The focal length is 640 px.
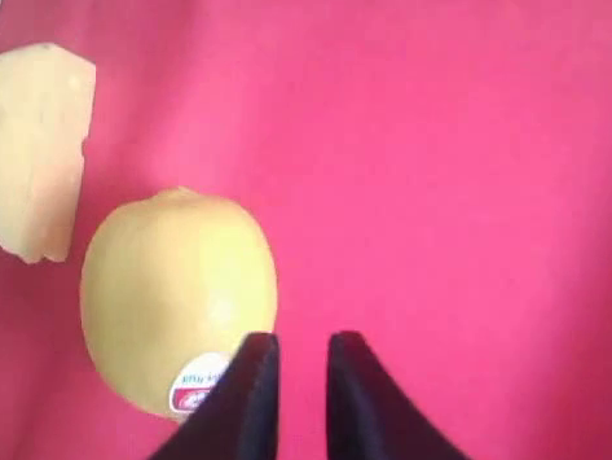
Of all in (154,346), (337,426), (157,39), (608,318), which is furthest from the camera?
(157,39)

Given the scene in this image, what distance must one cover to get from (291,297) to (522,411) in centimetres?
8.1

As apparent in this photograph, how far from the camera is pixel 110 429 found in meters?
0.225

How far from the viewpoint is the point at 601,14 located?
205 millimetres

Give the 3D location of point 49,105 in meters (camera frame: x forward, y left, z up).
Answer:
(0.207, 0.084, 0.041)

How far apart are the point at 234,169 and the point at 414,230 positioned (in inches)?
2.58

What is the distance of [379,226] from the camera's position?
0.214 meters

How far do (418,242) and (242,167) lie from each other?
0.216ft

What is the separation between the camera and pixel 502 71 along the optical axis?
21.0 centimetres

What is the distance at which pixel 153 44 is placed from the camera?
230 millimetres

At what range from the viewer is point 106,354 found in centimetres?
17.5

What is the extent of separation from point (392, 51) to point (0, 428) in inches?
7.53

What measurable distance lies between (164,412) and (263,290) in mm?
43

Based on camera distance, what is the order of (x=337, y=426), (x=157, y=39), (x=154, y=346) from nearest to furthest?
(x=337, y=426)
(x=154, y=346)
(x=157, y=39)

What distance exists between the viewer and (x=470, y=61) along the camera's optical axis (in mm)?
211

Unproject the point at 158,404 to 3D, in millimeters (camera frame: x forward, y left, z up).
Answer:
(176, 40, -47)

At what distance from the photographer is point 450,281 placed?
21.0cm

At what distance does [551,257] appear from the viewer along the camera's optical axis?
20.5 centimetres

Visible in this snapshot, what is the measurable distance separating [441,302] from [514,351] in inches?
1.05

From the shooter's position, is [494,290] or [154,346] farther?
[494,290]

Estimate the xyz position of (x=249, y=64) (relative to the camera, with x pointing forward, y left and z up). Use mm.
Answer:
(224, 20, 59)

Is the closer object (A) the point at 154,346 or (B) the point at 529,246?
(A) the point at 154,346

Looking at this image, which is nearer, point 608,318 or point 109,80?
point 608,318
